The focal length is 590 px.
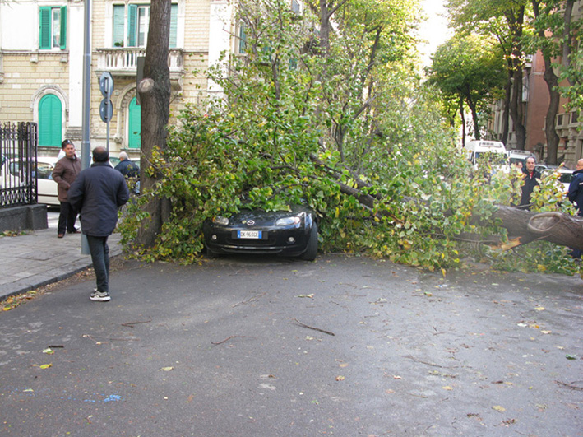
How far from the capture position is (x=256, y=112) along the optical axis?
32.9ft

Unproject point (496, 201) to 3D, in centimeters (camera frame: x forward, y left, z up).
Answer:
(908, -317, 27)

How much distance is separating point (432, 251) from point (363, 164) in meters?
3.45

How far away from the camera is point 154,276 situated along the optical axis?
8344mm

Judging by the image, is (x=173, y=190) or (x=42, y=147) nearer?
(x=173, y=190)

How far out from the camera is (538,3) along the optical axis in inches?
1171

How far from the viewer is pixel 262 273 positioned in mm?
8625

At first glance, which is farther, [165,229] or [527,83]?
[527,83]

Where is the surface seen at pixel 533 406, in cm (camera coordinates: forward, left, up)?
(417, -172, -134)

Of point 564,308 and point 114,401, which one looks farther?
point 564,308

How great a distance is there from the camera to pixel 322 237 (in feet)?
33.7

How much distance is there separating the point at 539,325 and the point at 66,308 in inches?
203

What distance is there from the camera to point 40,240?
10.8 metres

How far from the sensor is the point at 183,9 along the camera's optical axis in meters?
26.9

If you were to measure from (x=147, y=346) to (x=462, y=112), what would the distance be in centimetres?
4706

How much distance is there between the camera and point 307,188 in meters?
10.0

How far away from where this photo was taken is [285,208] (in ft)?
31.1

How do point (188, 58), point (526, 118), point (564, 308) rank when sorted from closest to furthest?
point (564, 308) < point (188, 58) < point (526, 118)

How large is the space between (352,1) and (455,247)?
50.7 ft

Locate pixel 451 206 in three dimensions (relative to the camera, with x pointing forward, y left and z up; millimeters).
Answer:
(9227, -2524, 181)

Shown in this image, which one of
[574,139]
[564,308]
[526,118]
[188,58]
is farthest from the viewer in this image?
[526,118]

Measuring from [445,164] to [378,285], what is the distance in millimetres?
4995

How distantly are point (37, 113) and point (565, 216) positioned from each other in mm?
26820
